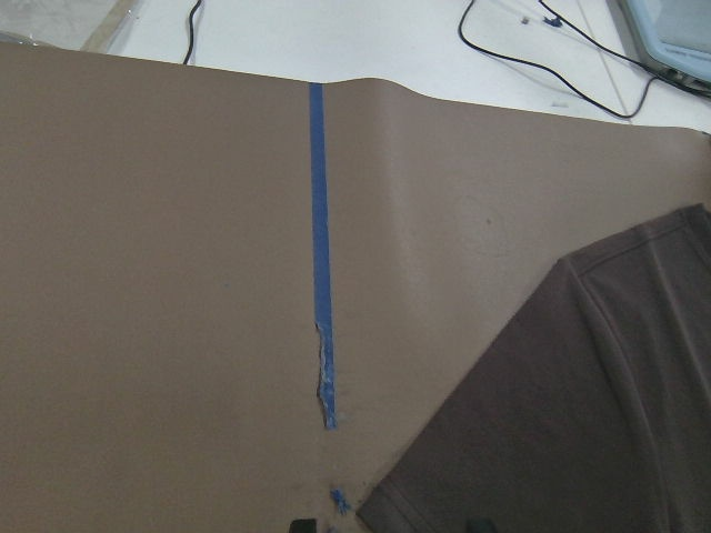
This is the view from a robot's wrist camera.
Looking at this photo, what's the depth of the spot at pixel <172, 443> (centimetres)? 25.3 centimeters.
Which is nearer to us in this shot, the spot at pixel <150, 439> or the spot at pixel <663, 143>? The spot at pixel <150, 439>.
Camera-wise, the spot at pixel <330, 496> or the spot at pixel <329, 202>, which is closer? The spot at pixel <330, 496>.
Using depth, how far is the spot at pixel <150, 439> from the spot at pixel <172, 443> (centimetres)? 1.1 centimeters.
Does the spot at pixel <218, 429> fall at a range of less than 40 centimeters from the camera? Yes.
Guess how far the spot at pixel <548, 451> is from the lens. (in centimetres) 29.2 centimeters.
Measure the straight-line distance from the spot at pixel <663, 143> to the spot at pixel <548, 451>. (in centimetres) 31.2 centimeters.
